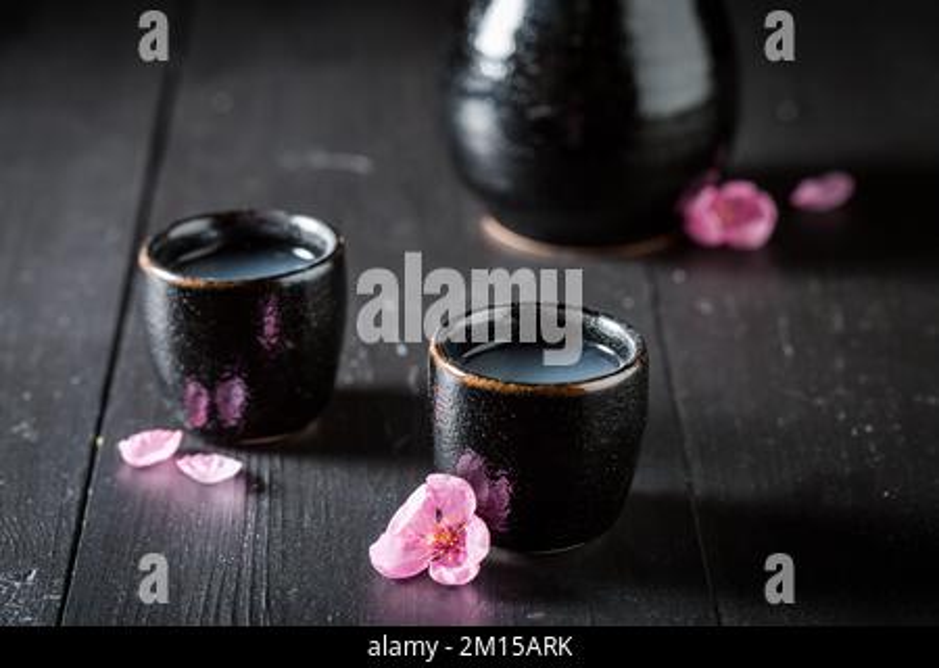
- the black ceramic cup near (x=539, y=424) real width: 5.1 centimeters
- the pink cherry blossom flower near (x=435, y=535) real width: 2.7 centimeters
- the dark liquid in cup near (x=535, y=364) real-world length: 3.7 centimeters
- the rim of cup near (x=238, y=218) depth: 68.7 centimeters
